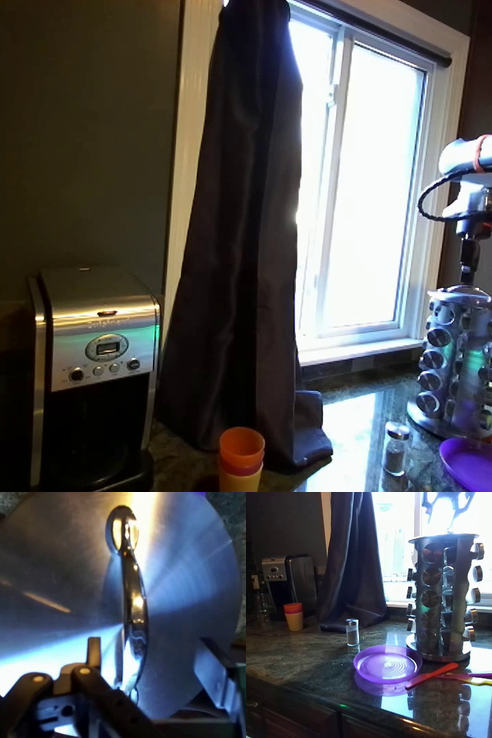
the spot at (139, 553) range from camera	181 millimeters
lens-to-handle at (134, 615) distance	170 millimeters
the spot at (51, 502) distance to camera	161 millimeters
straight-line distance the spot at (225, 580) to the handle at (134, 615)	73 millimeters
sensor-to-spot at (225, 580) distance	203 millimeters
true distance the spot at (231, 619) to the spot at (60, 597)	119 millimeters
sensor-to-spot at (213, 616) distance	207 millimeters
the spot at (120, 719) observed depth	87 millimeters
